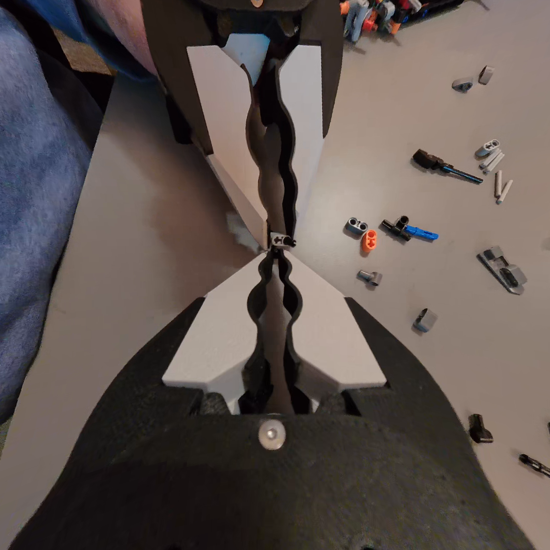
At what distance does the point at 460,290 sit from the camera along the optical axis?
0.551ft

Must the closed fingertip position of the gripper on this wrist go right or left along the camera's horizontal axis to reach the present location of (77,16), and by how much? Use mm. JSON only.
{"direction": "left", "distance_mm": 127}

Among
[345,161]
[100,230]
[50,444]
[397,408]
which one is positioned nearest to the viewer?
[397,408]

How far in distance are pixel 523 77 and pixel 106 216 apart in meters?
0.396

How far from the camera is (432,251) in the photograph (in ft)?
0.575

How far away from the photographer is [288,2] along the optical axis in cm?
10.2

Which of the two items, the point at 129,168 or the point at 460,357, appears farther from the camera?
the point at 129,168

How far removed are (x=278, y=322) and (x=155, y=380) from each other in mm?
102

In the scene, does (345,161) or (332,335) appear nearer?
(332,335)

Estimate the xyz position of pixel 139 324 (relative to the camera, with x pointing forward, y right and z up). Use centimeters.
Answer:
(15.6, -9.2, -3.4)

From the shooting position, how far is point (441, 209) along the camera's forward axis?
184mm

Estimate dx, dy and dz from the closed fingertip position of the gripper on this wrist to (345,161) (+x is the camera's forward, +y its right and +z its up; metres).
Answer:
(0.041, 0.059, 0.080)

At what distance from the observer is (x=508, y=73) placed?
0.729ft

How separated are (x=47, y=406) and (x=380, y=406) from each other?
0.193 metres

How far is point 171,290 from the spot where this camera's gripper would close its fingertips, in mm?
78

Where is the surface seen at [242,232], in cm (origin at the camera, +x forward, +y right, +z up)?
(17.5, -2.4, 3.2)

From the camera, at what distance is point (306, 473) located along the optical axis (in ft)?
0.144

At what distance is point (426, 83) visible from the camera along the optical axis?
0.710ft

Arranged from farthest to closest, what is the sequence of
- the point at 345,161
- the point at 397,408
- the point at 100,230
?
the point at 345,161 → the point at 100,230 → the point at 397,408

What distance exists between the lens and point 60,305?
6.20 inches

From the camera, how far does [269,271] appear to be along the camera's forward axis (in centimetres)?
12.6

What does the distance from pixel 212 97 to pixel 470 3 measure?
1.127 feet

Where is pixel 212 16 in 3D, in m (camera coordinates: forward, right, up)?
(0.101, -0.027, 0.114)

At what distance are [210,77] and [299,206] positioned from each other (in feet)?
0.247

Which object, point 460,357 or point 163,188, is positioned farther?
point 163,188

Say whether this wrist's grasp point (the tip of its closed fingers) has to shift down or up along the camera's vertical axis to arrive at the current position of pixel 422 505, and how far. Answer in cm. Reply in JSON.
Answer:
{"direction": "down", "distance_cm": 5.5}

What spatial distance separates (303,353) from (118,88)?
274 mm
